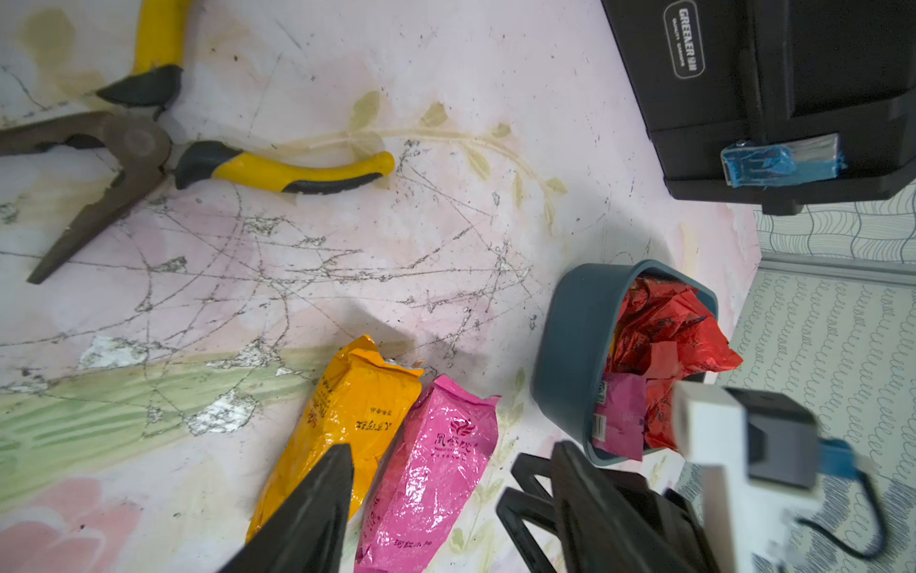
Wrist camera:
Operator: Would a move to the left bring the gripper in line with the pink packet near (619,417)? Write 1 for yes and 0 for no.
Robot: 0
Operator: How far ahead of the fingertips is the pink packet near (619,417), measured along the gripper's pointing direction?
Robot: Close to 102 millimetres.
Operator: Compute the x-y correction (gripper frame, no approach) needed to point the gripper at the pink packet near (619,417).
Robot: It's 121 millimetres to the right and 99 millimetres down.
